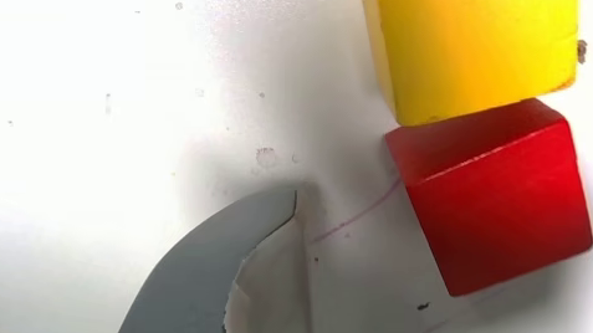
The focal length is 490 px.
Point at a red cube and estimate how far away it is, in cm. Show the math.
Pixel: (491, 196)
Endpoints: (417, 216), (575, 161)
Apparent span = √((575 - 417)² + (216 - 161)²) = 167 px
Physical span ≈ 4.0 cm
Depth = focal length × physical span / apparent span = 490 × 4.0 / 167 = 11.7 cm
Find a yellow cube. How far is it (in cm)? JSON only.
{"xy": [473, 22], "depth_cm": 10.0}
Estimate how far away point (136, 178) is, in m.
0.164
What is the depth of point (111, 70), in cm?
14.6
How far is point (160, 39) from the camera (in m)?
0.141
